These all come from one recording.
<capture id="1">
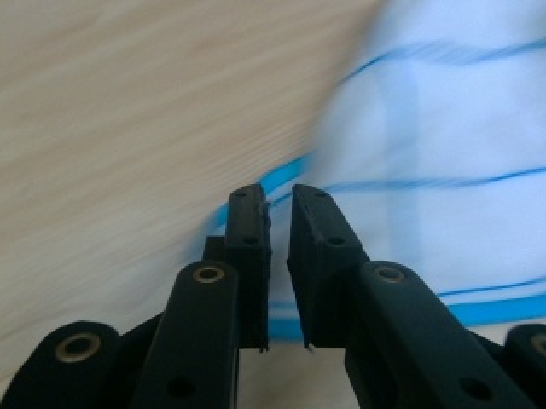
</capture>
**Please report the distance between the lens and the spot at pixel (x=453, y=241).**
5.2 in.

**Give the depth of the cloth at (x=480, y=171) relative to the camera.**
5.7 in.

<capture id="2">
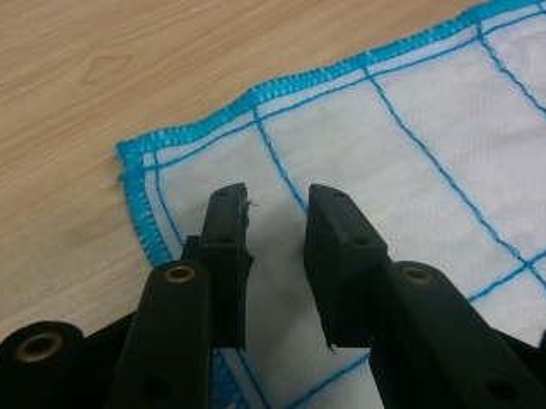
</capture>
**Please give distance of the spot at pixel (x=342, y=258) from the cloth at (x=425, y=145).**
3.1 in.

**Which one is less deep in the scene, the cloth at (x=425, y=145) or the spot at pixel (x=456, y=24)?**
The cloth at (x=425, y=145).

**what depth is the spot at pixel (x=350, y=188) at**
4.9 in.

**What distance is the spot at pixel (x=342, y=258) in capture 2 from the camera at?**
2.9 in.

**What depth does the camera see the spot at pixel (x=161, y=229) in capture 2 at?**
4.4 in.

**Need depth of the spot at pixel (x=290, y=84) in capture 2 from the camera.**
5.5 in.

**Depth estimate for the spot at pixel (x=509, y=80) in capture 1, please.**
6.7 in.

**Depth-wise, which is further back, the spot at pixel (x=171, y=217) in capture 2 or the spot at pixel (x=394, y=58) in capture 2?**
The spot at pixel (x=394, y=58) in capture 2.

